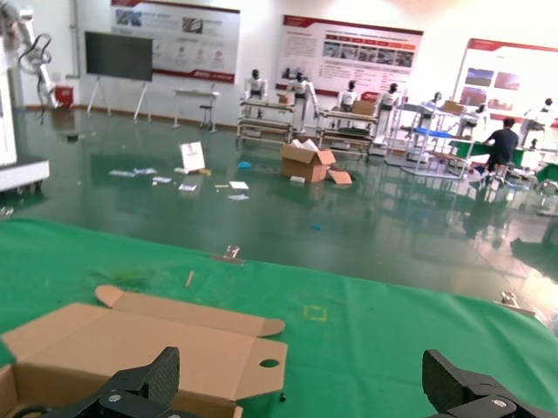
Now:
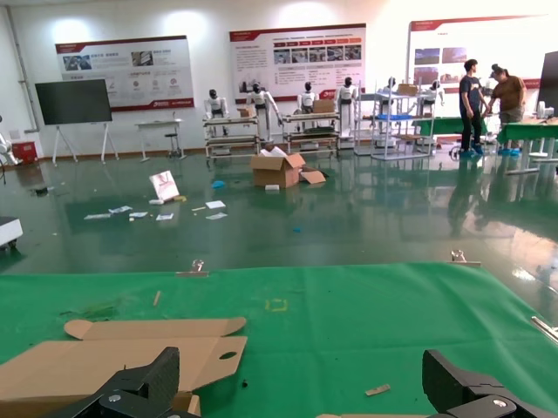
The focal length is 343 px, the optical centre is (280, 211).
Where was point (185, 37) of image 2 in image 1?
[238, 12]
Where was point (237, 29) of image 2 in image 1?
[293, 13]
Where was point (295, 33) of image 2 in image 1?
[349, 28]
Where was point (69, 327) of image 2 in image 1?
[100, 292]
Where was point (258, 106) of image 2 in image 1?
[298, 95]
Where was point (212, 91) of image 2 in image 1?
[255, 71]
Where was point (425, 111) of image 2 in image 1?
[465, 133]
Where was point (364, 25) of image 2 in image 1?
[422, 33]
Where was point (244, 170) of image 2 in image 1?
[271, 156]
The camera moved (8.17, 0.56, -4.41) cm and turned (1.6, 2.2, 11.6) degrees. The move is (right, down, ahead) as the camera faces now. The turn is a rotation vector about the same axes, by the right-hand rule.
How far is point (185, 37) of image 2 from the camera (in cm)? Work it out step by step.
Match in image 1: (238, 12)
Lens distortion: small
With the camera's turn undone = (238, 12) rotated by (-1.6, -2.2, -11.6) degrees = (187, 37)
Disparity in x = 187 − 185 = 2 px, too small to triangulate
Depth ≈ 636.4 cm
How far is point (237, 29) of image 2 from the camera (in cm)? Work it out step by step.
Match in image 1: (293, 13)
Lens distortion: small
With the camera's turn undone = (293, 13) rotated by (-1.6, -2.2, -11.6) degrees = (241, 28)
Disparity in x = 241 − 237 = 4 px, too small to triangulate
Depth ≈ 641.4 cm
